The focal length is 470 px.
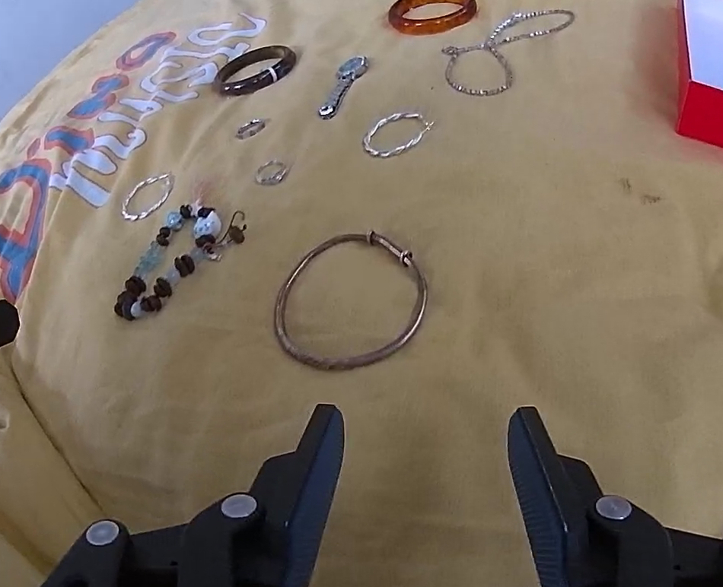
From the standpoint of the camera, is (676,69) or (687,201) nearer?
(687,201)

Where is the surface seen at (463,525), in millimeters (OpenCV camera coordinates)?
(32, 79, 142)

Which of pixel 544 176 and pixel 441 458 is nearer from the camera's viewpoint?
pixel 441 458

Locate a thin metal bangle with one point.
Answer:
[351, 309]

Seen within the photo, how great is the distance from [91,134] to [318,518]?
1.397ft

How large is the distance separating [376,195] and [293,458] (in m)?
0.172

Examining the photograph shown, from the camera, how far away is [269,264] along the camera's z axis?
0.754 feet

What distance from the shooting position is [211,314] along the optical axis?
0.723 feet

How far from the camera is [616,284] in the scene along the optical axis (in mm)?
175

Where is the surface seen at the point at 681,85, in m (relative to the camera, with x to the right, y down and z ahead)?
(0.188, -0.129, 0.214)

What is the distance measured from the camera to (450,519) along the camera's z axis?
0.144m

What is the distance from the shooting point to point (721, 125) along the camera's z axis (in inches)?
7.36

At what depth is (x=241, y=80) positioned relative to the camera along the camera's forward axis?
348 mm

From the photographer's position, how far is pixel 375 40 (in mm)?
346

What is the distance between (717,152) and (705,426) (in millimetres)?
161

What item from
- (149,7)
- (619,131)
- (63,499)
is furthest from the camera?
(149,7)

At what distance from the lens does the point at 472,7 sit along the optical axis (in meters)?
0.334

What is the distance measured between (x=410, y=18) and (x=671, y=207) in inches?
11.06
